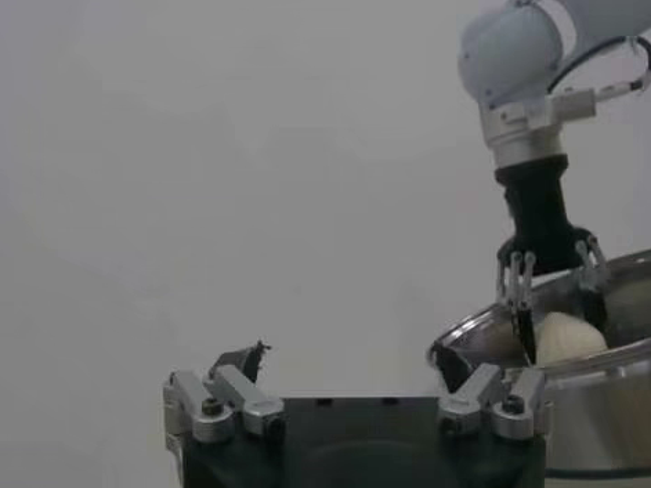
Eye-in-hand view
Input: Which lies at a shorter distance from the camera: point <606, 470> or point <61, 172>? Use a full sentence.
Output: Of point <61, 172> and point <606, 470>, the one nearer the lens is point <606, 470>.
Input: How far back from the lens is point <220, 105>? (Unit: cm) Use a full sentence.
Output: Point <220, 105> is at a depth of 68.6 cm.
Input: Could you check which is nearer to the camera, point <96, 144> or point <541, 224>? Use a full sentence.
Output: Between point <96, 144> and point <541, 224>, the one closer to the camera is point <541, 224>.
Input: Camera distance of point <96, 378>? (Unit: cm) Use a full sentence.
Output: The estimated depth of point <96, 378> from the camera is 61.4 cm.
